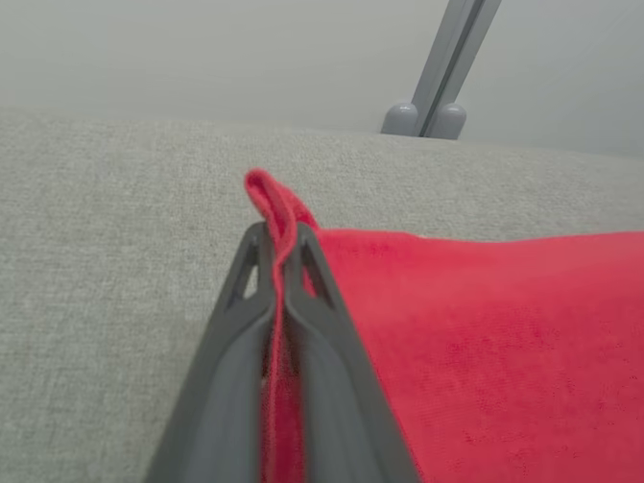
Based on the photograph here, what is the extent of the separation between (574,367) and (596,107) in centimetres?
56.4

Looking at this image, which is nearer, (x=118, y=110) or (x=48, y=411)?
(x=48, y=411)

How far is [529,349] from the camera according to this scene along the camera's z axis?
0.573 feet

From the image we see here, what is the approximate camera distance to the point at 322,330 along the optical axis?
0.078 m

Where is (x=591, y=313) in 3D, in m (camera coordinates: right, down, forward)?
(0.104, 0.028, 0.190)

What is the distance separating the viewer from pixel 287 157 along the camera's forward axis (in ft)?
0.826

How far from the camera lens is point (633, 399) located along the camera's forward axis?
168 mm

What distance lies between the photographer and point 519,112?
618 mm

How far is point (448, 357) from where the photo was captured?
162 mm

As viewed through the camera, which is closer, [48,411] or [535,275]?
[48,411]

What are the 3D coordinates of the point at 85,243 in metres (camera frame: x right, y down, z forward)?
(-0.092, 0.001, 0.179)

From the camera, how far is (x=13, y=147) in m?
0.223

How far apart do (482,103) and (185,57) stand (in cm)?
37.1

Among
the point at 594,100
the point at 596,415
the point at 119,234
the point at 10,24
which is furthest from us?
the point at 594,100

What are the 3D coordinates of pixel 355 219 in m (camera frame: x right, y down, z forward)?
(0.015, -0.010, 0.216)

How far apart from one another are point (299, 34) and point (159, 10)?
14.9cm

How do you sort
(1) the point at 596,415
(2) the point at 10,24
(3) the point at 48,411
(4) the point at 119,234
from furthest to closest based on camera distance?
(2) the point at 10,24 → (4) the point at 119,234 → (1) the point at 596,415 → (3) the point at 48,411

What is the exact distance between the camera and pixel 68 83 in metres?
0.511

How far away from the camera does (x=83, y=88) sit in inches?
20.41

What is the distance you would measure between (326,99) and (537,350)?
1.448ft

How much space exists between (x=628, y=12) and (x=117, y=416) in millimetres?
648

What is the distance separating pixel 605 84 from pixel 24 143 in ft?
2.111

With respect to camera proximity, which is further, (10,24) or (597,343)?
(10,24)
